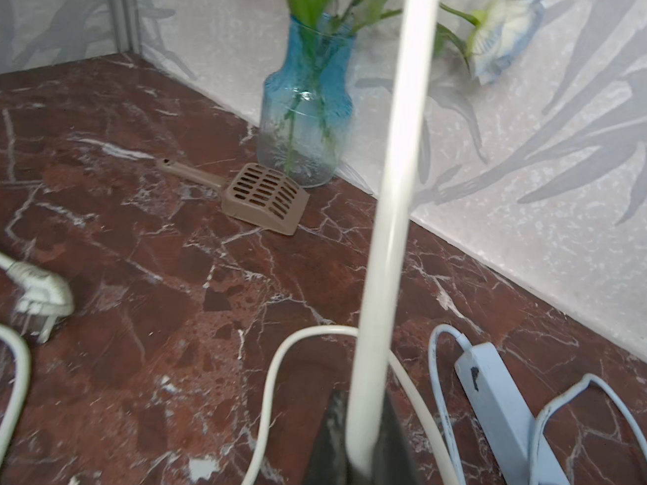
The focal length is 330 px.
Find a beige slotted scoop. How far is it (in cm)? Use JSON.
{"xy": [264, 199], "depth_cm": 42.0}
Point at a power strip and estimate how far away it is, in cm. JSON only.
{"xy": [502, 409], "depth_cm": 29.8}
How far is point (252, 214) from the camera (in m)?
0.407
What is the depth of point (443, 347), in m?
0.374
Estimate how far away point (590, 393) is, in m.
0.389
